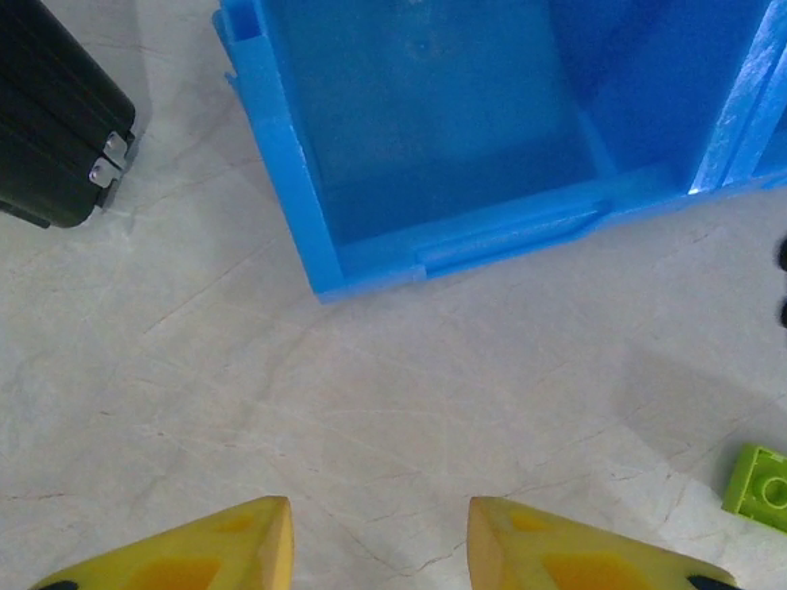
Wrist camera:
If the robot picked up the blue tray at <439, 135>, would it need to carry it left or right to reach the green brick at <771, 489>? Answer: right
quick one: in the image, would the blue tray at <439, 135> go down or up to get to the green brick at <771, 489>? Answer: down
